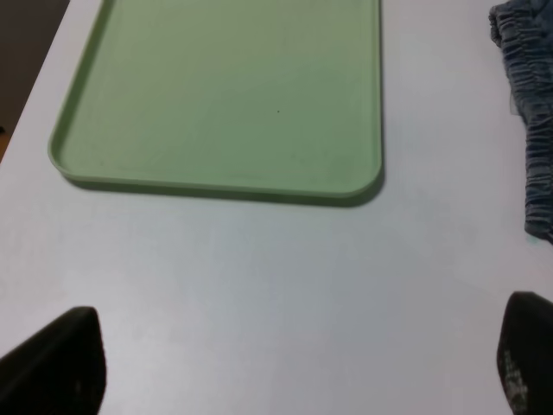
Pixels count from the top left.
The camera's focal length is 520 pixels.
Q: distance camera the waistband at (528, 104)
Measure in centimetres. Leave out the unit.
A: 43.0
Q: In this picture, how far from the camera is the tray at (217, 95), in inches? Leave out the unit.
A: 18.2
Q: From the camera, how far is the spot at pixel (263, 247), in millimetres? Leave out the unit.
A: 389
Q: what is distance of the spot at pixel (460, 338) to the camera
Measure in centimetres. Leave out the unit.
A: 35.5
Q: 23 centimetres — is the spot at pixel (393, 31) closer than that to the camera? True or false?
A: False.
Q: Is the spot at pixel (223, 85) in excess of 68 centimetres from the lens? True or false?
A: False.
